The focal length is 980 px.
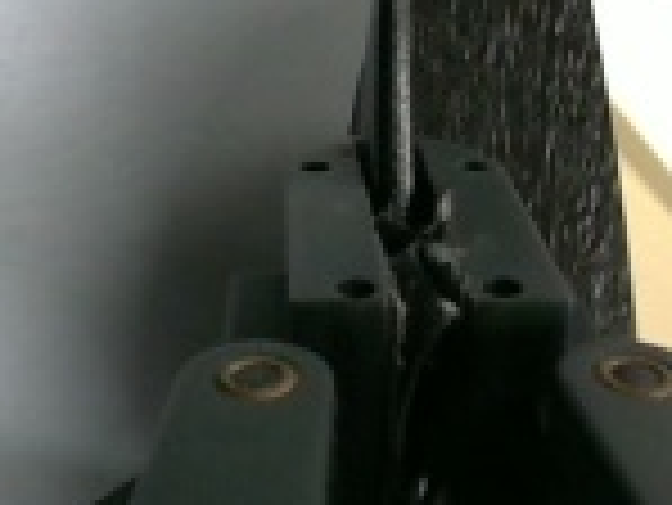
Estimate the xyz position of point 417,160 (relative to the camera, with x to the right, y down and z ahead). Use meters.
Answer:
(0.009, -0.011, 0.116)

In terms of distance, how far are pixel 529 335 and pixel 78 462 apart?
0.239 ft

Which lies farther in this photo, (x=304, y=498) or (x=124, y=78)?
(x=124, y=78)

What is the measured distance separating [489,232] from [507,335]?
1.4 centimetres

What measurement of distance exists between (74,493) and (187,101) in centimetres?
6.9

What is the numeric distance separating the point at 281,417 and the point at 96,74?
0.306 feet

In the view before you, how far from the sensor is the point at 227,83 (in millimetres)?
178

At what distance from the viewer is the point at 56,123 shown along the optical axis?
137 millimetres

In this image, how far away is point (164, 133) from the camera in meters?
0.159

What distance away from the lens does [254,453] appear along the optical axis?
0.213 ft

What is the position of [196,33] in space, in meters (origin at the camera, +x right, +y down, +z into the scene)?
(-0.025, -0.040, 0.173)

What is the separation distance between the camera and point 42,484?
12.4 centimetres

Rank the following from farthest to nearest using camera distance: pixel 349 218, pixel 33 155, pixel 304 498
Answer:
pixel 33 155 → pixel 349 218 → pixel 304 498

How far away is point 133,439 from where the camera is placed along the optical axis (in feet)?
0.456

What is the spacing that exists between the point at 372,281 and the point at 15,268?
0.061 m

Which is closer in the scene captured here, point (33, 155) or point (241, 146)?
point (33, 155)

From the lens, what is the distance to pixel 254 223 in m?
0.177

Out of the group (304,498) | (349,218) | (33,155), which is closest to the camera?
(304,498)

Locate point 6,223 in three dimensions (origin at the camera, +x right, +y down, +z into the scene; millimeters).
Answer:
(-43, -4, 126)

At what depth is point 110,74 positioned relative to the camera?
5.89 inches

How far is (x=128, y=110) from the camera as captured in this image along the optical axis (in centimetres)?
15.2

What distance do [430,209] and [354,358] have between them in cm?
2.6

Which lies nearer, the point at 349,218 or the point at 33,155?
the point at 349,218
